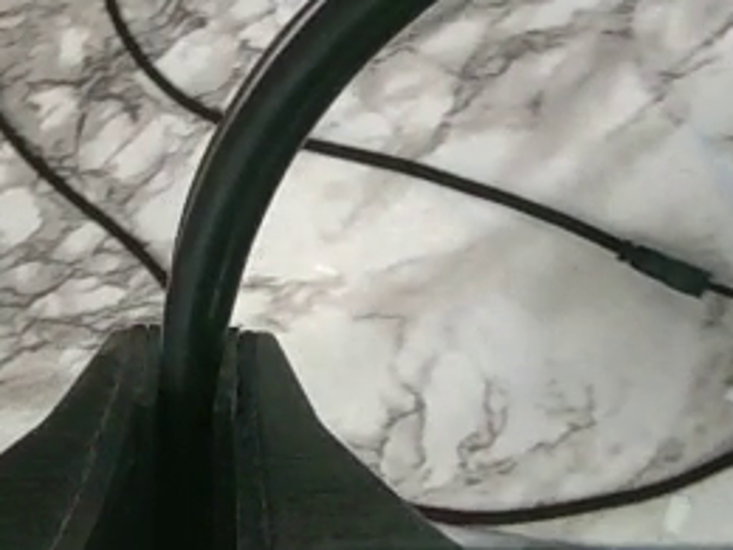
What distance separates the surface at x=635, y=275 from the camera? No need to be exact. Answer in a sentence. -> The distance between the lens and the surface at x=635, y=275 is 36 cm.
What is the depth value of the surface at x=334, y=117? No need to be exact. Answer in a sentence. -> In camera coordinates, the surface at x=334, y=117 has a depth of 38 cm.
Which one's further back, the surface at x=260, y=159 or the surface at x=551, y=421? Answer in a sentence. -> From the camera's viewpoint, the farther of the surface at x=260, y=159 and the surface at x=551, y=421 is the surface at x=551, y=421.
